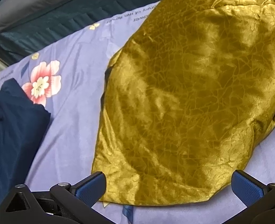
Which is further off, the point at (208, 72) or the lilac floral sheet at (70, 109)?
the lilac floral sheet at (70, 109)

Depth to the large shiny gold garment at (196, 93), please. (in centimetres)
24.2 centimeters

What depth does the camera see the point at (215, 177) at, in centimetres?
21.5 centimeters

